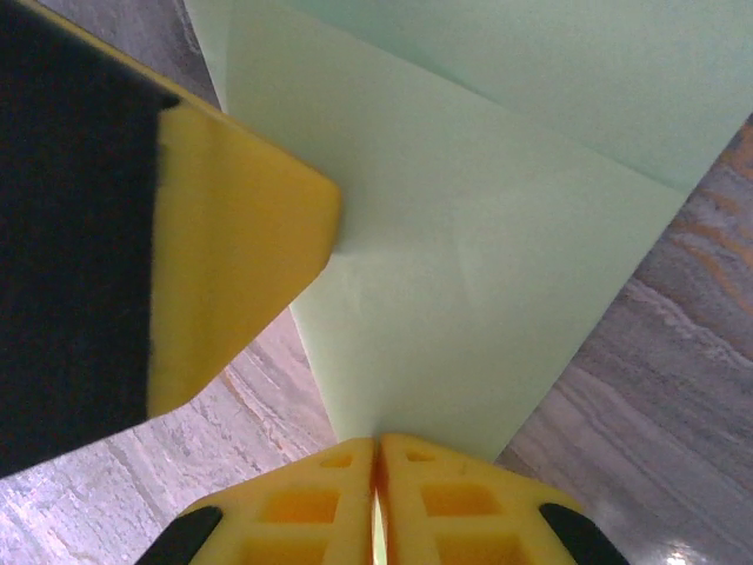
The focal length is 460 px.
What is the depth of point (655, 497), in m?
0.073
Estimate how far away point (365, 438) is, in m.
0.087
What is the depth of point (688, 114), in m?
0.061
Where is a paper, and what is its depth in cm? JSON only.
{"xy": [492, 236], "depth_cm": 7.4}
